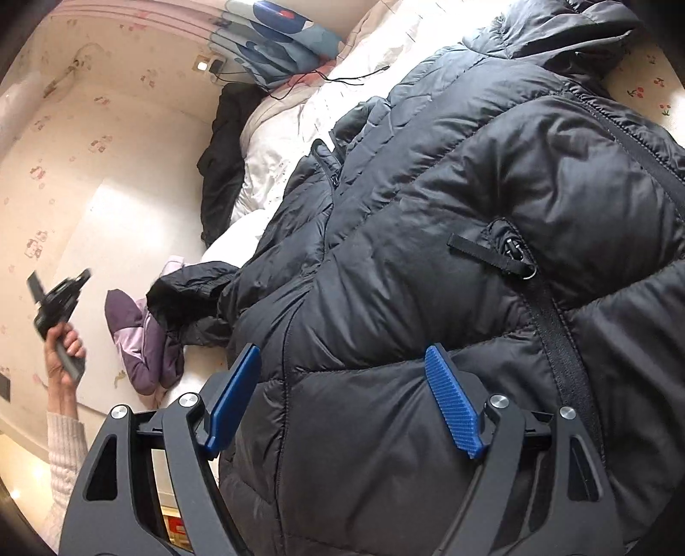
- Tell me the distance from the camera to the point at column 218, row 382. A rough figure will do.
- 82 millimeters.
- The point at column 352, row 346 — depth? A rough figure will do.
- 162 millimeters.
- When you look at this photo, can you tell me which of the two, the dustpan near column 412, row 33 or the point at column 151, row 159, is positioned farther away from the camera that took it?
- Can't see any dustpan.
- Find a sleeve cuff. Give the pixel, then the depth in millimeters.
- column 188, row 299, 419 millimeters
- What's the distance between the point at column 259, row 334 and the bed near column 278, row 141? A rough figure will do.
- 624 millimeters.
